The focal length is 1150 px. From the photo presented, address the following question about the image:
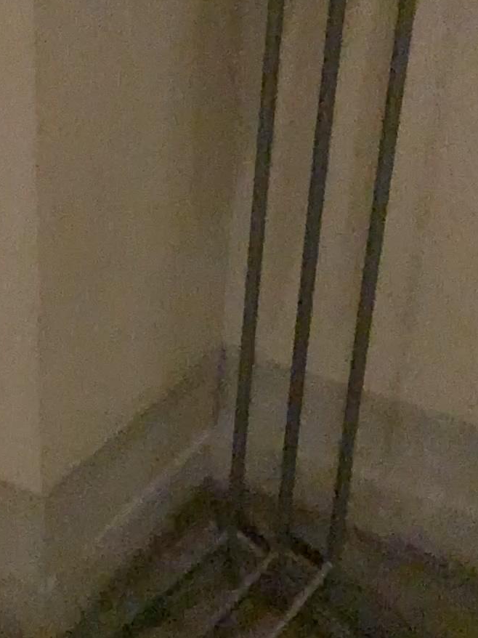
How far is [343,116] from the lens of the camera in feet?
6.40

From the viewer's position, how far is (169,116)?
1837 millimetres

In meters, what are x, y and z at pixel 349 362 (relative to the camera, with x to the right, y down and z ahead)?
(0.17, 0.07, 1.79)

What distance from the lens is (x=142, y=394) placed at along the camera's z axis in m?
2.04

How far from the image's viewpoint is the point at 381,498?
2.20m

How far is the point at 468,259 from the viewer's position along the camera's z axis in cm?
195

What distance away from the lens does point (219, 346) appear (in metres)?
2.20

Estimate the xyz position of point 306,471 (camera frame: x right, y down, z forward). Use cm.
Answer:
(13, 29, 219)

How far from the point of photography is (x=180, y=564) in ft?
6.74

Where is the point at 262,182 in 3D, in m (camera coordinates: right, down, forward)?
(0.04, -0.23, 1.99)

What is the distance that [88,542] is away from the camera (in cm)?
197

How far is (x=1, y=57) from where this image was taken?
1.47m
